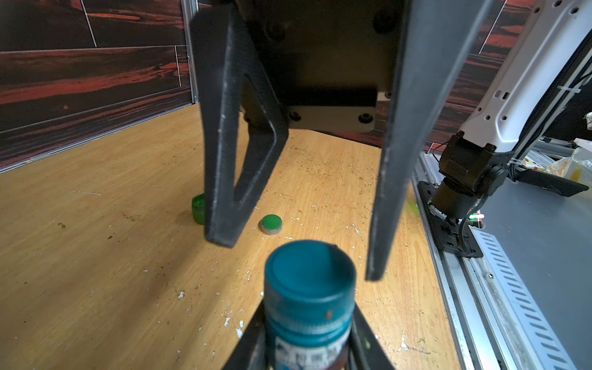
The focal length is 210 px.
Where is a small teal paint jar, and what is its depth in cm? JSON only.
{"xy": [307, 342], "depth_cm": 6.2}
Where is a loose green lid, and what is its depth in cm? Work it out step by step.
Position in the image: (271, 224)
Edges: (258, 224), (282, 224)
Apparent span = 282 − 258 = 24 px
Physical span ≈ 3.7 cm
Distance from the camera = focal length × physical span / apparent span = 210 × 3.7 / 24 = 32.4 cm
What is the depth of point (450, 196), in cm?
37.3
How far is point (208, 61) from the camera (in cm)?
7.5
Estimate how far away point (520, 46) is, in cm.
26.2
